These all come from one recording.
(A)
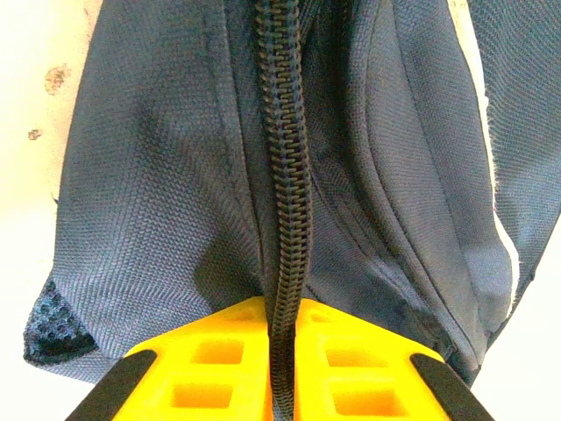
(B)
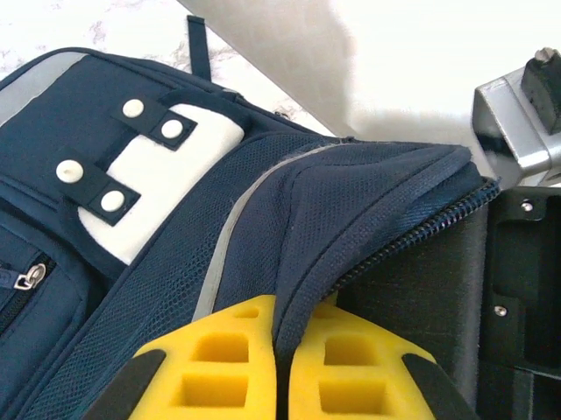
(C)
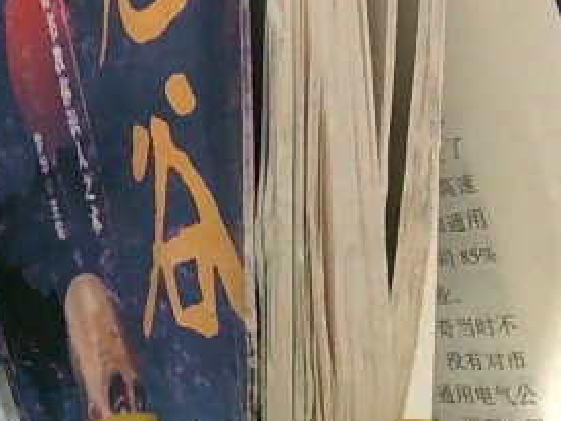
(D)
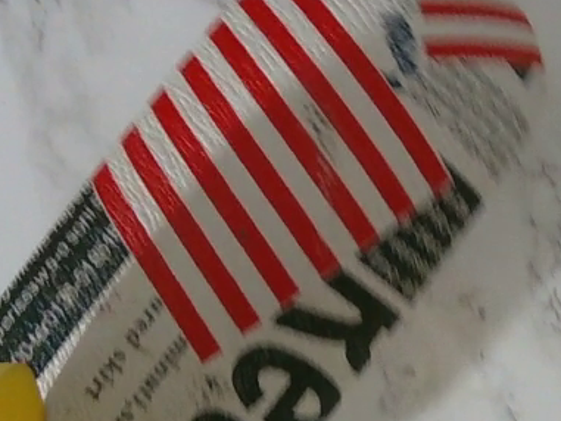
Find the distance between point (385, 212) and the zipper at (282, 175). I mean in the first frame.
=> That's roughly 1.8 inches.
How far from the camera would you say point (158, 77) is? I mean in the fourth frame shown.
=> 5.1 inches from the camera.
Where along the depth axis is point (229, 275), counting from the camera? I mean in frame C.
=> That's 3.2 inches.
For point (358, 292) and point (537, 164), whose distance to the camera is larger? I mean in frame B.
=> That would be point (537, 164).
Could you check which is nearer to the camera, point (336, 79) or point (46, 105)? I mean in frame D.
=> Point (336, 79), it seems.
